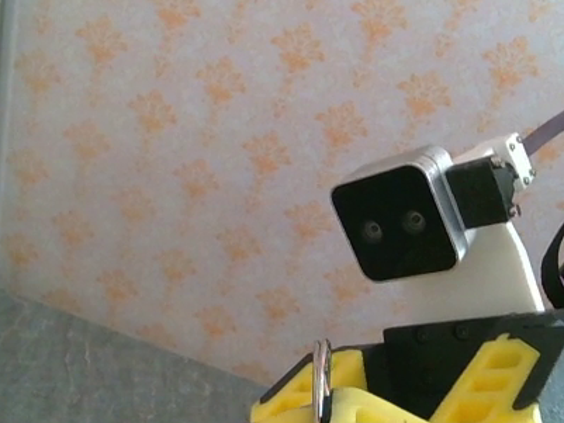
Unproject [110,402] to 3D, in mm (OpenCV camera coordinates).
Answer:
(-189, 211, 618)

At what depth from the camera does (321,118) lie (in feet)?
2.02

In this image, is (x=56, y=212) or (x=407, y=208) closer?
(x=407, y=208)

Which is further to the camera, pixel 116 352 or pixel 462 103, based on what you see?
pixel 116 352

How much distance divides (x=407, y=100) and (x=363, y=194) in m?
0.41

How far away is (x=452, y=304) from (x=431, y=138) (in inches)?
16.70

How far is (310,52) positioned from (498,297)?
44.9cm

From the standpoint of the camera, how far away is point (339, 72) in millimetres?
592

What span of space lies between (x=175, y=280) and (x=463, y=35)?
1.505ft

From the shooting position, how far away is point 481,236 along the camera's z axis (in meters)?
0.19

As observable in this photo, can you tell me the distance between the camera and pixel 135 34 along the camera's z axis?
2.044 feet

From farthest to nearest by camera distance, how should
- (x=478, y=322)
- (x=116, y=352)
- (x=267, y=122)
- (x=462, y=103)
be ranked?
(x=116, y=352) > (x=267, y=122) > (x=462, y=103) > (x=478, y=322)

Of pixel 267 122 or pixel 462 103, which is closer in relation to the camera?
pixel 462 103

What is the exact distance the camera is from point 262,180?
0.66 m

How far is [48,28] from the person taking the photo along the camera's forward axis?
0.64 meters

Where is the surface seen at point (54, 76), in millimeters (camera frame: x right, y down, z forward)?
(-265, -157, 661)

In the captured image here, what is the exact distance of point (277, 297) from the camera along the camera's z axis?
71.1 centimetres

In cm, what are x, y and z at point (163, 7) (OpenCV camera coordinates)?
(-12.7, -22.0, 60.5)

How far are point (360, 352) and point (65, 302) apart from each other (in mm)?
681

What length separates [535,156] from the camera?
1.901 ft

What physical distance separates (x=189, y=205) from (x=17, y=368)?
0.862ft

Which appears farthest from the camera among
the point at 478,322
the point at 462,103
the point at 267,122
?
the point at 267,122

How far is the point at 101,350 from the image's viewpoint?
684 mm
